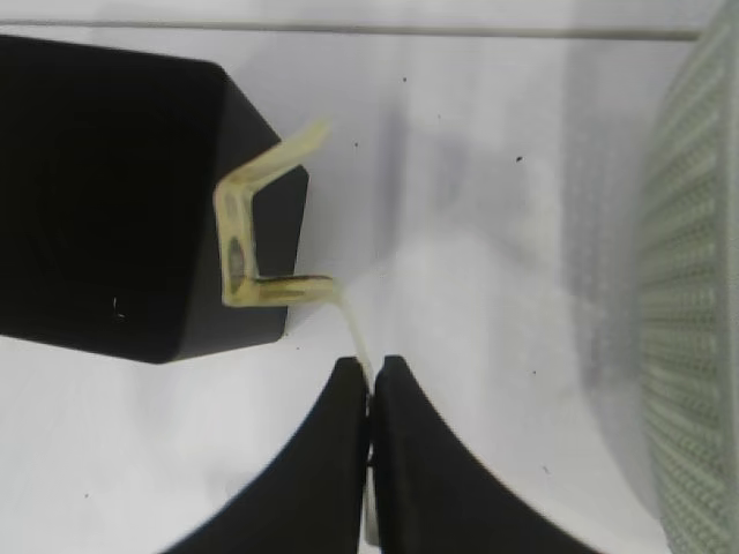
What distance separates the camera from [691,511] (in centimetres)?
15.4

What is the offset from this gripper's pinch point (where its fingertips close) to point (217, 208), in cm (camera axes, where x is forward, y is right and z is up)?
(1.7, -3.6, 3.7)

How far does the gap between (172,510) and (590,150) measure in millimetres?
221

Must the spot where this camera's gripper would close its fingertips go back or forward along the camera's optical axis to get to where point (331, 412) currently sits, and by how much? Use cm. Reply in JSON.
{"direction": "back", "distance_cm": 2.9}

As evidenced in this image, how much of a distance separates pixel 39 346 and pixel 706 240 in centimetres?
25.1

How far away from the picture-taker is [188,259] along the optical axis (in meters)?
0.13

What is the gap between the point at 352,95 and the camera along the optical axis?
23.9 cm

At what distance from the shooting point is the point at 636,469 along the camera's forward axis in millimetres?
215

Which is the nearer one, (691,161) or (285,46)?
(691,161)

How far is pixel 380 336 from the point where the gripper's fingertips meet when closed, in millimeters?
108

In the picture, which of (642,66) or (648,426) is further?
(642,66)

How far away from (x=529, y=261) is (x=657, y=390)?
6.5 centimetres

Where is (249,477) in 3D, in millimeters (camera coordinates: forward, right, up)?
(230, -49, -89)

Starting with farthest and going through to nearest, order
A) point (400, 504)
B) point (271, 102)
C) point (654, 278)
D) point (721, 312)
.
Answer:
point (271, 102) > point (654, 278) > point (721, 312) > point (400, 504)

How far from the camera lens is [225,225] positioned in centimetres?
14.1

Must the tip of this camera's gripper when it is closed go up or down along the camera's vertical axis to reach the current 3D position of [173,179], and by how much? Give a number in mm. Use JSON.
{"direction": "up", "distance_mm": 44}

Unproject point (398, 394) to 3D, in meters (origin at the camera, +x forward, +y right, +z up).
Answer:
(0.098, 0.005, -0.024)

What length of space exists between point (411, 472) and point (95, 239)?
0.10m

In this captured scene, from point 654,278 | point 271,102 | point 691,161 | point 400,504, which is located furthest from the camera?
point 271,102

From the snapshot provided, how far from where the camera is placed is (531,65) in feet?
0.76

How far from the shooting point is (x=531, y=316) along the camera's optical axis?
0.732 ft

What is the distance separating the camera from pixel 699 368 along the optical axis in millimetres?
148

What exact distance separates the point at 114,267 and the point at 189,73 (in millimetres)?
49

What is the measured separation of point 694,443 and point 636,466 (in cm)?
7.4

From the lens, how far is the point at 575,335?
0.725 ft

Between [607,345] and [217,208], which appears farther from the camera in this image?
[607,345]

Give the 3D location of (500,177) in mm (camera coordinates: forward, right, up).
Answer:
(229, 52, 32)
